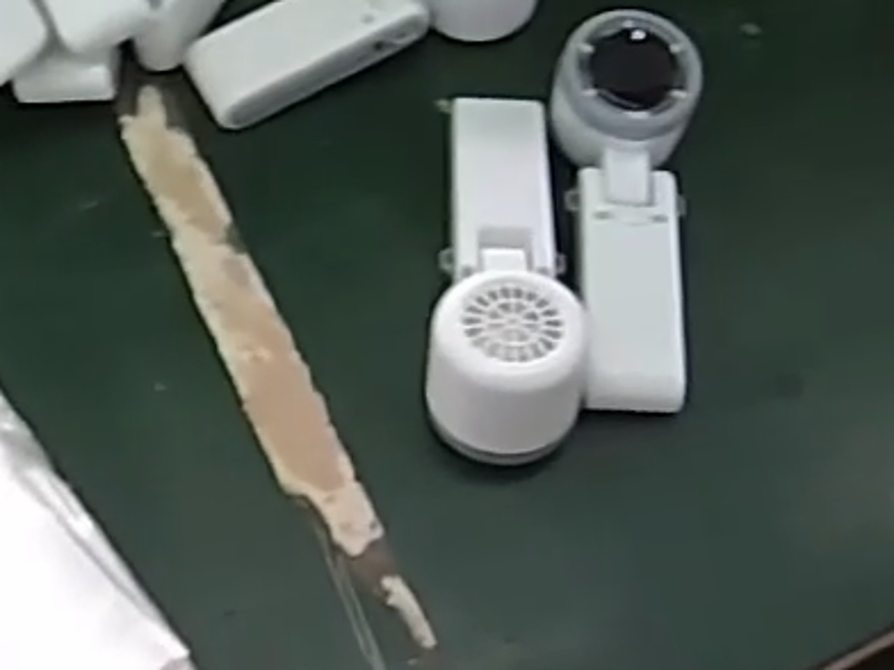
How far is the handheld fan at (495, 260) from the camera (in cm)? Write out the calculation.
Edge pixels: (528, 101), (498, 466)
True size ~ 14.7 cm
Size in the image = sqrt((528 - 498)**2 + (466 - 101)**2) = 366 px
Focal length ~ 1290 px
Depth = focal length * true size / size in the image = 1290 * 14.7 / 366 = 51.8 cm
